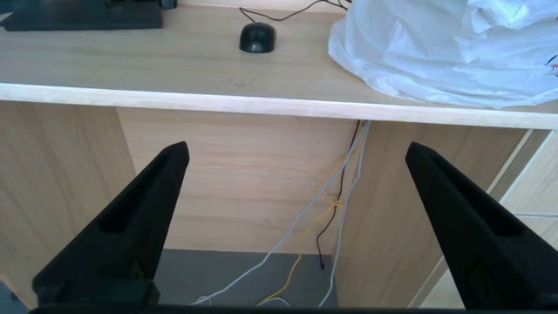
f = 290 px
How far off is pixel <304, 271> from whoever took this picture? (in inches) Roughly is fine. Number only.

46

How far off is pixel <287, 132> from whoever took this picture? (in inches) Roughly is fine. Number only.

34

How far off is the shopping bag at <445, 44> from whoever took this picture? (in inches) Roughly is fine. Number only.

10

How far off is pixel <114, 211> from whoever took this picture? (in inches) Roughly is fine. Number only.

3

How far off is pixel <299, 249> from whoever took this picture? (in inches) Roughly is fine. Number only.

47

How far off is pixel <271, 277> from whoever took this picture? (in inches) Roughly is fine. Number only.

45

How far does pixel <74, 192> lie from the point of view of this shot? (in inches) Roughly is fine. Number only.

27

Judging from the image, how far is pixel <114, 211> from the shopping bag at <445, 44>? (in inches) Roughly is fine. Number only.

12

